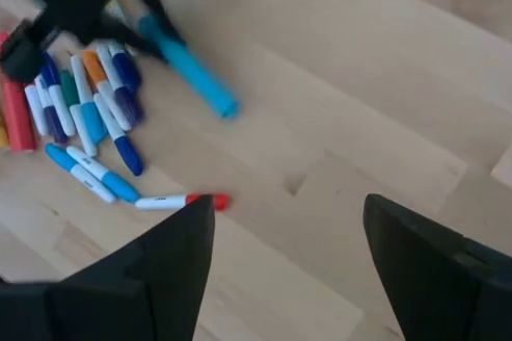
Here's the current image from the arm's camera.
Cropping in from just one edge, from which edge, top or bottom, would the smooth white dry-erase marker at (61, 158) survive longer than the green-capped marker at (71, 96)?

Top.

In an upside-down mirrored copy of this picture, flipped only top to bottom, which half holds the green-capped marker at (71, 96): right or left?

Left.

